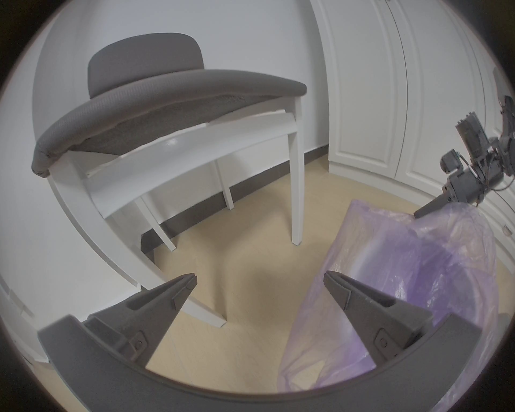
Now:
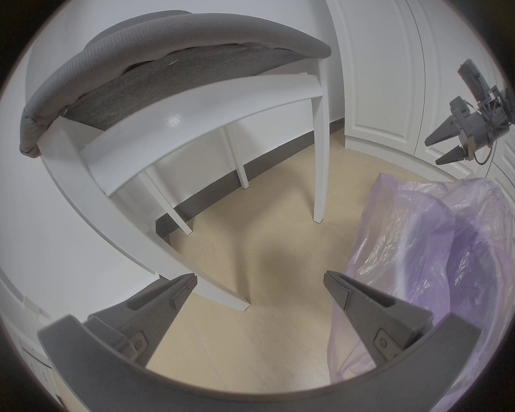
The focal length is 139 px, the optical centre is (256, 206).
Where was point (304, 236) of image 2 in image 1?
[281, 258]
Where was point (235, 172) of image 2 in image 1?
[221, 193]
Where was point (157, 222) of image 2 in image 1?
[142, 237]
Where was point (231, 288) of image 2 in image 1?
[208, 305]
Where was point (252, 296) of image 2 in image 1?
[229, 313]
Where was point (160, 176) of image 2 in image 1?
[149, 192]
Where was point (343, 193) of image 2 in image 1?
[322, 216]
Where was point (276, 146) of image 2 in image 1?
[262, 170]
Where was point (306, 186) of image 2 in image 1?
[288, 210]
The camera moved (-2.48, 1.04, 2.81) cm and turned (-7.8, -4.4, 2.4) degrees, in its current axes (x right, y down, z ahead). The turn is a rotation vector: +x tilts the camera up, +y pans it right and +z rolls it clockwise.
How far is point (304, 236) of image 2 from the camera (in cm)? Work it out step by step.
Match in image 1: (281, 258)
Lens distortion: small
Without the rotation = (281, 258) rotated by (7.8, 4.4, -2.4) degrees = (293, 237)
Shift in x = 293 - 304 = -11 px
Pixels from centre = 293 - 256 = 37 px
Depth = (focal length · move right - pixels from centre · move ahead) / shift = (139 · (-2.48) - 37 · 2.81) / (-11) = (-344.72 - 103.97) / (-11) = -448.69 / (-11) = 40.8 cm
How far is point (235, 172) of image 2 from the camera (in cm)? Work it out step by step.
Match in image 1: (221, 193)
Lens distortion: small
Without the rotation = (221, 193) rotated by (7.8, 4.4, -2.4) degrees = (231, 175)
Shift in x = 231 - 235 = -4 px, too small to triangulate
Estimated depth ≈ 62.1 cm
